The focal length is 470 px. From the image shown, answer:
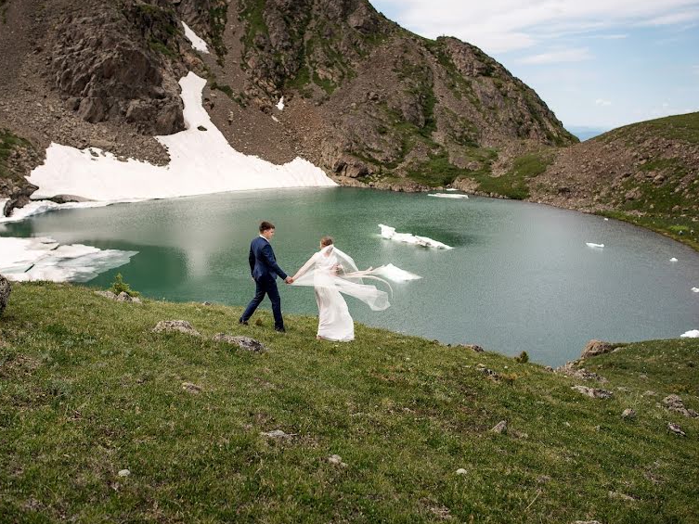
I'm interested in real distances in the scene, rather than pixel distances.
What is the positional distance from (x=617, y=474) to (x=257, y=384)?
10.2 m

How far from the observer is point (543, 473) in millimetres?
12130

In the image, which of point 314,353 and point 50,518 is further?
point 314,353

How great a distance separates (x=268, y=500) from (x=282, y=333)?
12658mm

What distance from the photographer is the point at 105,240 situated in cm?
6624

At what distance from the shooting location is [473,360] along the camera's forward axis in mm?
22748

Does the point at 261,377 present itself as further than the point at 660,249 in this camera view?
No

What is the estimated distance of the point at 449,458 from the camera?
11.9m

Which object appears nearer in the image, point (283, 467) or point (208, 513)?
point (208, 513)

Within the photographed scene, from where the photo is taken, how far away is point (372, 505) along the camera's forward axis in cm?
925

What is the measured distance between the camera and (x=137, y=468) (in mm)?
8893

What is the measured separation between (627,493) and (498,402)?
5366mm

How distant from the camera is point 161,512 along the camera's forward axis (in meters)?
7.92

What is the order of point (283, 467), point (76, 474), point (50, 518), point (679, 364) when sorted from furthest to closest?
point (679, 364)
point (283, 467)
point (76, 474)
point (50, 518)

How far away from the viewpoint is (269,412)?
12549mm

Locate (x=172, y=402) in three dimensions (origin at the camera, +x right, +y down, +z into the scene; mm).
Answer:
(-4517, 3593, 11827)

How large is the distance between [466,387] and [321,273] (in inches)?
313

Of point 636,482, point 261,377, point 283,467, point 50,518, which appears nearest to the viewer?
point 50,518

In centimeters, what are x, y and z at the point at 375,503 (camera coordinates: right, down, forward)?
(50, 476, 935)

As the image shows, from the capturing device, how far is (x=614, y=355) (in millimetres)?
33358

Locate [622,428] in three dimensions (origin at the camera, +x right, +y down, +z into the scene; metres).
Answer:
(9.31, 5.72, 16.57)

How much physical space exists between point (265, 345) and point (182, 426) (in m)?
7.95

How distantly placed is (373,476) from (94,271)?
51.1 m
